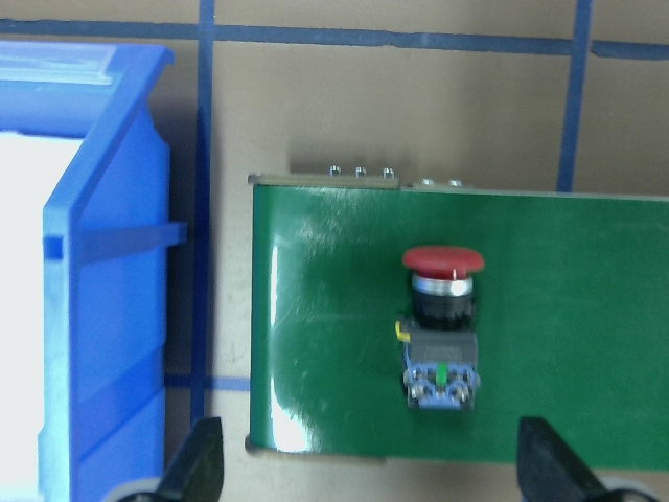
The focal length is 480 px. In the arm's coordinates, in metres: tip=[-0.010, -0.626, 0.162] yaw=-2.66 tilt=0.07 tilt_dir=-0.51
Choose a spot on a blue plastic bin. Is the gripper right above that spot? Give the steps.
Blue plastic bin: at (108, 229)
Where the gripper would land: (369, 347)
Error right in the picture ≈ -0.121 m
Error up in the picture ≈ 0.068 m
Picture right, in the arm's axes = (cos(yaw), sin(yaw)) = (cos(-2.66), sin(-2.66)) = (-0.886, -0.463)
Picture up, in the arm's axes = (-sin(yaw), cos(yaw)) = (0.463, -0.886)
Move = error right · picture right + error up · picture up = -0.121 · (-0.886, -0.463) + 0.068 · (0.463, -0.886) = (0.139, -0.004) m
Goal = tip + move = (-0.010, -0.626) + (0.139, -0.004) = (0.129, -0.630) m
Distance to move = √(0.139² + (-0.004)²) = 0.139 m
Lined up (within 0.02 m)? 0.139 ≥ 0.02, so no
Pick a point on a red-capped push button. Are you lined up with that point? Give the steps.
Red-capped push button: at (433, 261)
Where the gripper would land: (369, 347)
Error right in the picture ≈ 0.033 m
Error up in the picture ≈ 0.047 m
Picture right, in the arm's axes = (cos(yaw), sin(yaw)) = (cos(-2.66), sin(-2.66)) = (-0.886, -0.463)
Picture up, in the arm's axes = (-sin(yaw), cos(yaw)) = (0.463, -0.886)
Move = error right · picture right + error up · picture up = 0.033 · (-0.886, -0.463) + 0.047 · (0.463, -0.886) = (-0.007, -0.057) m
Goal = tip + move = (-0.010, -0.626) + (-0.007, -0.057) = (-0.017, -0.683) m
Distance to move = √((-0.007)² + (-0.057)²) = 0.057 m
Lined up (within 0.02 m)? 0.057 ≥ 0.02, so no
